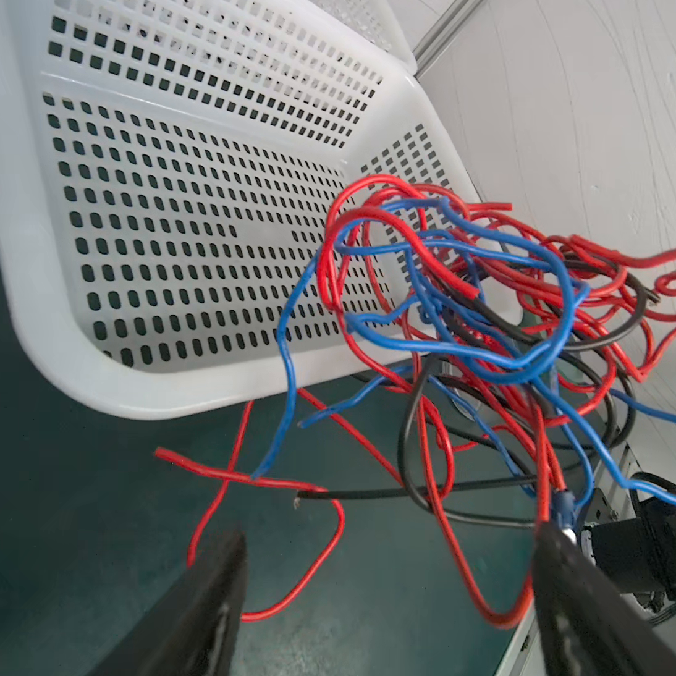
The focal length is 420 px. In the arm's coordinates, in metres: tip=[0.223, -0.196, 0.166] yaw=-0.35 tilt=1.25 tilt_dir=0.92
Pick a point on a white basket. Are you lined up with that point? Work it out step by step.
White basket: at (174, 60)
Where the gripper would land, going straight down: (143, 614)
Offset right in the image ≈ -0.094 m (measured parallel to the ground, though from here the point appears right of the landing spot)
Offset up in the image ≈ 0.293 m
Image right, in the arm's axes = (cos(yaw), sin(yaw)) = (cos(-0.35), sin(-0.35)) = (0.939, -0.343)
Image up, in the arm's axes = (-sin(yaw), cos(yaw)) = (0.343, 0.939)
Move = offset right × image right + offset up × image up = -0.094 × (0.939, -0.343) + 0.293 × (0.343, 0.939) = (0.012, 0.307) m
Goal = tip + move = (0.223, -0.196) + (0.012, 0.307) = (0.235, 0.111) m
Length of the move = √(0.012² + 0.307²) = 0.307 m
Lined up (within 0.02 m)? 0.307 ≥ 0.02, so no
